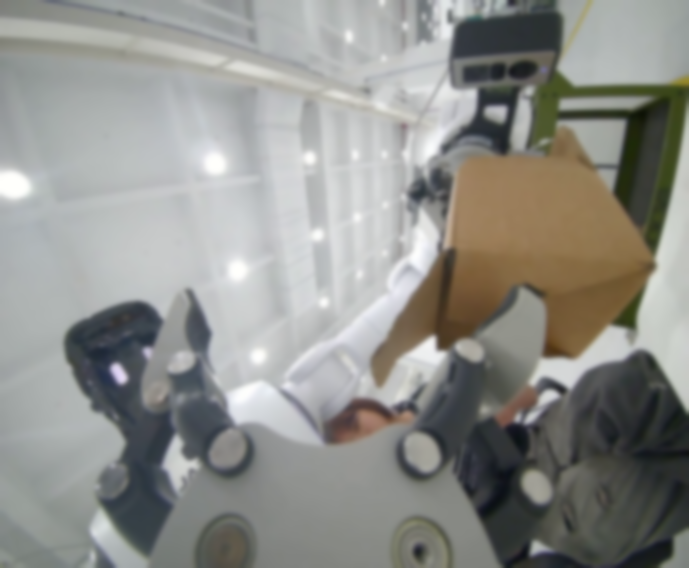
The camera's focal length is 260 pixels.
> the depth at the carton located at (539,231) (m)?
About 0.11 m
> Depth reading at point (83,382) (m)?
About 0.38 m
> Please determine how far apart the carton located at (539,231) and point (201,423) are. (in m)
About 0.15 m
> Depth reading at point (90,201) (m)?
About 3.20 m
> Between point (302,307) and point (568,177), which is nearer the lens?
Point (568,177)
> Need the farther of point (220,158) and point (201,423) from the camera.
Point (220,158)
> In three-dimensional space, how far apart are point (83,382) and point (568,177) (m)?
About 0.61 m
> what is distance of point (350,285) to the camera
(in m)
About 6.39 m
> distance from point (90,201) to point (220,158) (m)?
About 1.89 m
